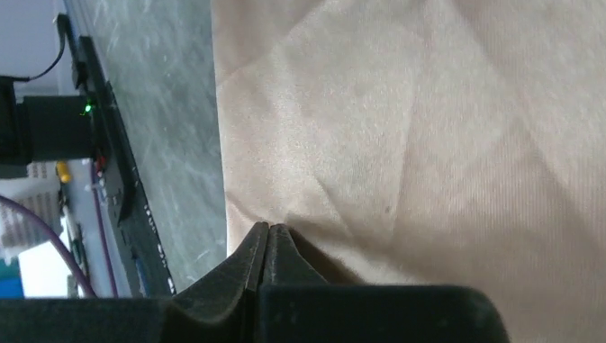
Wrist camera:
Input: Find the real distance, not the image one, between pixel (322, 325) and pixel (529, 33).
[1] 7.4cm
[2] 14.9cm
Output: [1]
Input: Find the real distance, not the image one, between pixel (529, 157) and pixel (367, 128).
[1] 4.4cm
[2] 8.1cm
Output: [1]
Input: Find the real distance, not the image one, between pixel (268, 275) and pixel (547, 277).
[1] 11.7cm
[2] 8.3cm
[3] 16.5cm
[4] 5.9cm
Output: [4]
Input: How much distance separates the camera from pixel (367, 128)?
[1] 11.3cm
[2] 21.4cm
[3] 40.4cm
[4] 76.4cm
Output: [1]
